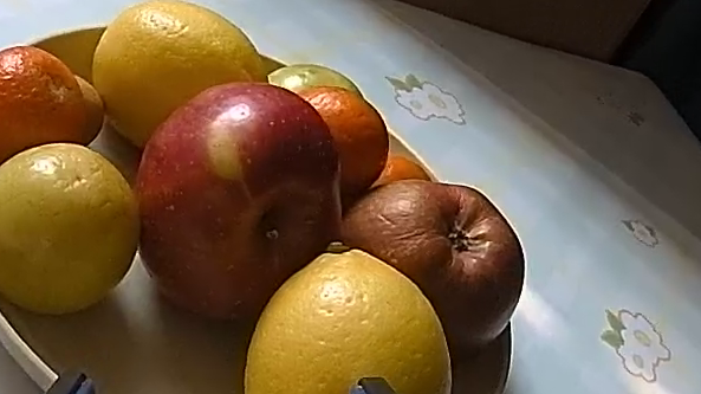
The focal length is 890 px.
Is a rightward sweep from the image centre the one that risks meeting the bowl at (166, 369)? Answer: no
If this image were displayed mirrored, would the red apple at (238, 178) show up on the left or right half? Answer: right
